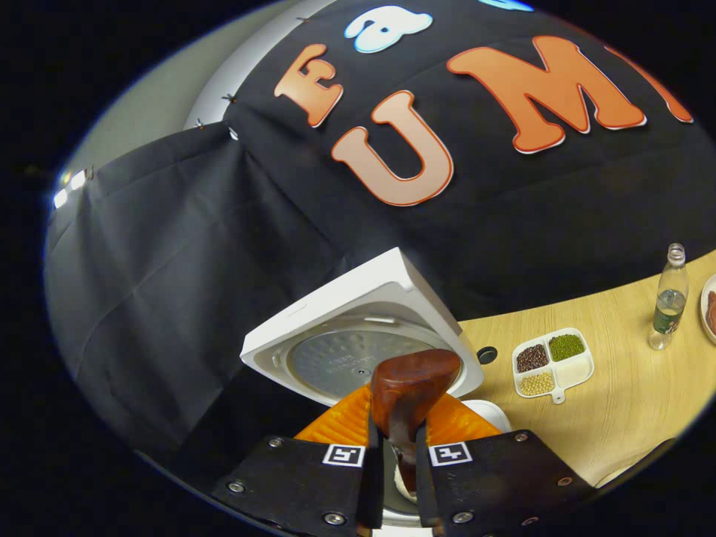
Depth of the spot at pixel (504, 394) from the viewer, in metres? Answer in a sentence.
Seen from the camera, the spot at pixel (504, 394) lies at a depth of 0.342 metres.
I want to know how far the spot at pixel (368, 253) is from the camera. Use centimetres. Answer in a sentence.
In camera coordinates, the spot at pixel (368, 253) has a depth of 79.9 centimetres.
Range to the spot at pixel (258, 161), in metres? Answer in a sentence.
The z-distance from the camera to the spot at pixel (258, 161) is 0.797 metres.
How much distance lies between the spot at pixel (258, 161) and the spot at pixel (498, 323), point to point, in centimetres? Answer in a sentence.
distance from the spot at pixel (258, 161) to the spot at pixel (498, 323) is roughly 103.1 centimetres
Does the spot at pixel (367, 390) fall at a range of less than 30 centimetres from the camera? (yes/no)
yes
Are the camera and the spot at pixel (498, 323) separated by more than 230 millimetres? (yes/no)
yes
